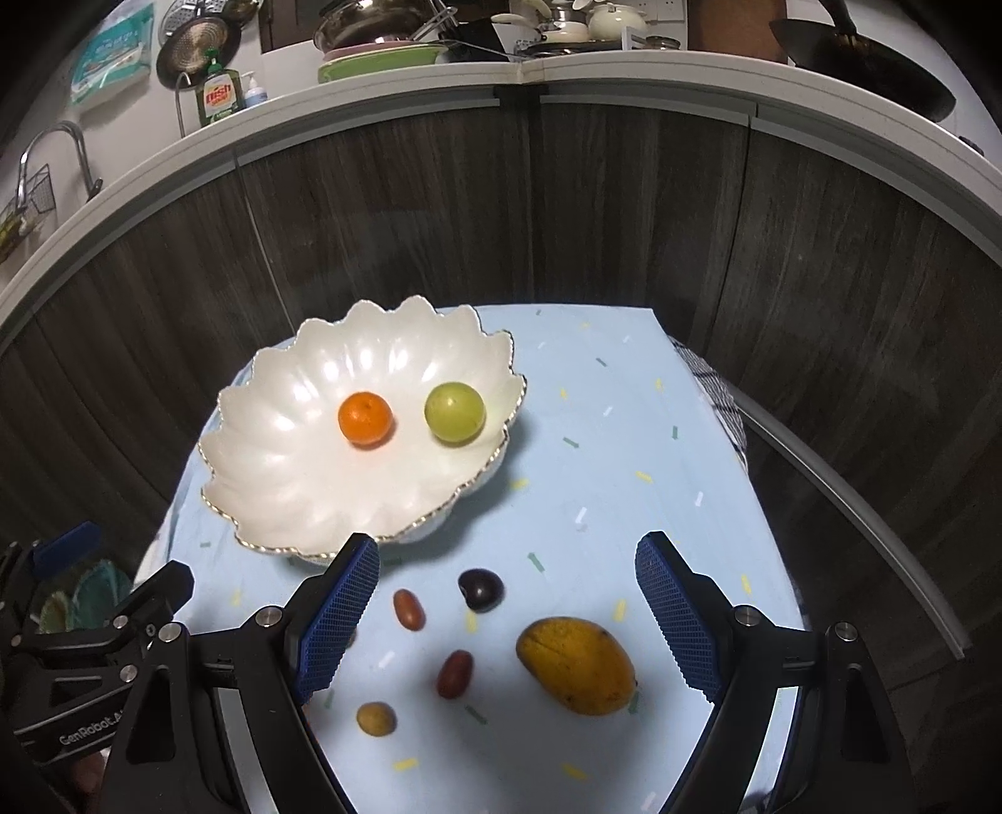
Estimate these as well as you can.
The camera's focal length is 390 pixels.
Input: For my lab report, what is the width of the dark plum at pixel (481, 590) (inches)? Roughly is fine. Don't use digits.
Output: One inch.
Input: What distance separates the dark plum at pixel (481, 590) from the camera (inches)? Roughly is fine. Don't use digits.
Output: Nine inches.
Input: What's the range from the camera to the yellow mango at pixel (576, 665) (inches)? Roughly is fine. Don't use digits.
Output: Seven inches.
